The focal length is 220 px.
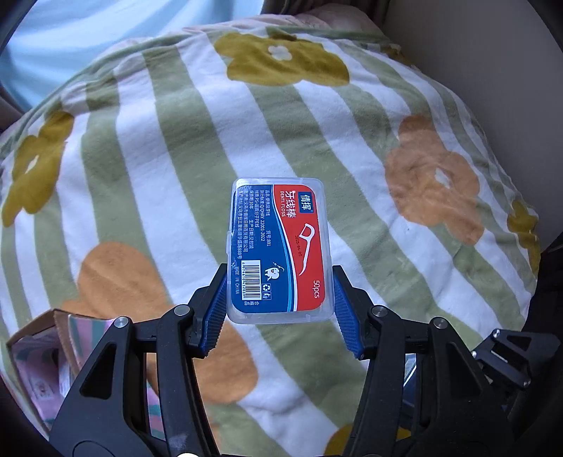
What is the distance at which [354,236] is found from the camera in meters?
0.263

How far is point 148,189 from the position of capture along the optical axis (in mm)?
241

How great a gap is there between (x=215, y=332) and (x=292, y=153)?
0.254m

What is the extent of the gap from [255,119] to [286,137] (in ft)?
0.167

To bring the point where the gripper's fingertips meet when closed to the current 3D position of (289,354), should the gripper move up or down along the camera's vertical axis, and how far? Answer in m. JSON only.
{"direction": "down", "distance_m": 0.115}

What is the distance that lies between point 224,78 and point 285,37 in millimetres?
231

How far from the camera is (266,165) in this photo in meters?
0.278

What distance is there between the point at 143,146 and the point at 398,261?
38.4 cm

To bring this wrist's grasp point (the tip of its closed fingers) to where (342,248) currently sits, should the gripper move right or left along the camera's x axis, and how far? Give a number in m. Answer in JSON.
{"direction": "right", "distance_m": 0.074}

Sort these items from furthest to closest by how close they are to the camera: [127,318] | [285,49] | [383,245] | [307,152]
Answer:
[285,49] → [307,152] → [383,245] → [127,318]

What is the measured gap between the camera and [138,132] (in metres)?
0.239

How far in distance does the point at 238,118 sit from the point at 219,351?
11.47 inches

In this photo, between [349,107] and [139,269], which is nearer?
[139,269]

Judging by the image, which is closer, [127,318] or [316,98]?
[127,318]

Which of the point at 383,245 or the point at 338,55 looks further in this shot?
the point at 338,55

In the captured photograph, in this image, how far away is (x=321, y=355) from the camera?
0.199 m

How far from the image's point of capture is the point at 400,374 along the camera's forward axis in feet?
0.143

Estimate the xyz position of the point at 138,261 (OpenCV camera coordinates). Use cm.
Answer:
(-17.0, 5.4, 21.1)

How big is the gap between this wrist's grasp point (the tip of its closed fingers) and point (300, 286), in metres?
0.034

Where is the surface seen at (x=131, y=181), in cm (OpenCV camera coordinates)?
(-20.2, -4.5, 23.8)

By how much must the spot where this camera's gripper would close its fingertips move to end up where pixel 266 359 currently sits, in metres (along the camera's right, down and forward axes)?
(-0.016, 0.118, 0.062)

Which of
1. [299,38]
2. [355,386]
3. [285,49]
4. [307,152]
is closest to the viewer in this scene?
[355,386]

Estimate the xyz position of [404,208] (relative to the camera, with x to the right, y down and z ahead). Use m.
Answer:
(0.190, -0.011, 0.296)

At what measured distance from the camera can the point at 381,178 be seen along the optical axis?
0.304 meters

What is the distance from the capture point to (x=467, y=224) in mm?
281

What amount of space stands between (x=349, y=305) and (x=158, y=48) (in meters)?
0.542

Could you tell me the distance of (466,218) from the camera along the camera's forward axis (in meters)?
0.286
